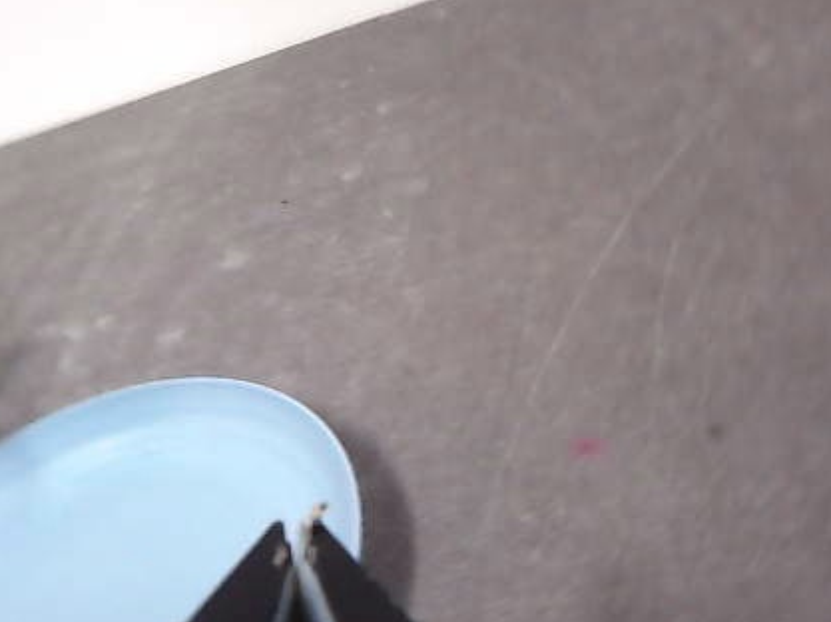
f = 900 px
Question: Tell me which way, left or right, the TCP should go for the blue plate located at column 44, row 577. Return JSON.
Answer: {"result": "left"}

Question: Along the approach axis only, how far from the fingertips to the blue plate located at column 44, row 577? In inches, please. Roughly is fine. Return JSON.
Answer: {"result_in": 6}

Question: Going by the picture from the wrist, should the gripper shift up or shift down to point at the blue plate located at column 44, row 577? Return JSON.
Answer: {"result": "down"}

